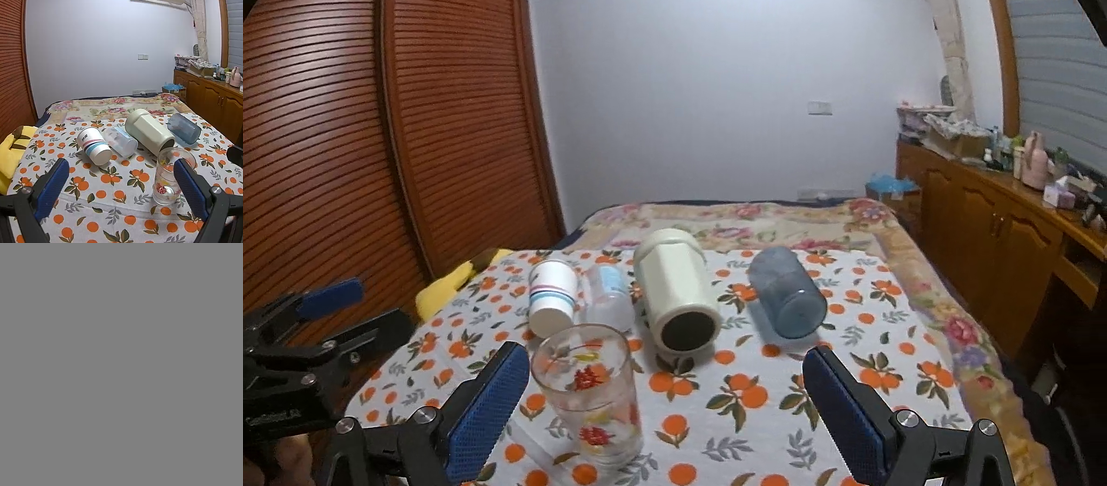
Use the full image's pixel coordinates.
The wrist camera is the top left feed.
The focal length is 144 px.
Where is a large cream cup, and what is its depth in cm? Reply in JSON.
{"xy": [147, 130], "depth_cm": 36.3}
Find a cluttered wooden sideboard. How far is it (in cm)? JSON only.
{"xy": [228, 103], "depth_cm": 126.0}
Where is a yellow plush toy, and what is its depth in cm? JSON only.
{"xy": [6, 154], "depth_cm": 42.9}
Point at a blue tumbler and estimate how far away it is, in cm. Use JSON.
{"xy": [184, 128], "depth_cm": 40.5}
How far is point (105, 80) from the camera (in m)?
2.216
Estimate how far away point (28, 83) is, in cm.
109.7
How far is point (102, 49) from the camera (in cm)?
198.2
